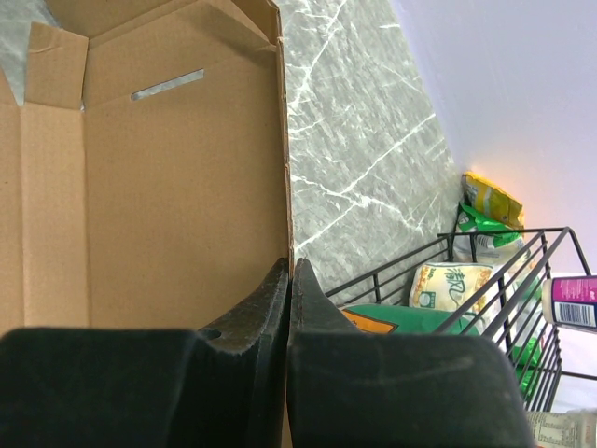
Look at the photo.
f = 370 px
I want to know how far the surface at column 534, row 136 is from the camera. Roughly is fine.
563 millimeters or so.

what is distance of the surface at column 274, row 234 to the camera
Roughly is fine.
Close to 155 millimeters.

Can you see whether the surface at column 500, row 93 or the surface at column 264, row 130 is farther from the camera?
The surface at column 500, row 93, by depth.

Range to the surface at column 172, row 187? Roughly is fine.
Depth: 176 millimeters.

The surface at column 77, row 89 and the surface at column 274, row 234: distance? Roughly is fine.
Looks like 145 millimeters.

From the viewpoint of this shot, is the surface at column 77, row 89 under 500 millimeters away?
yep

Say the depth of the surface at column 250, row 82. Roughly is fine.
Looks like 160 millimeters.

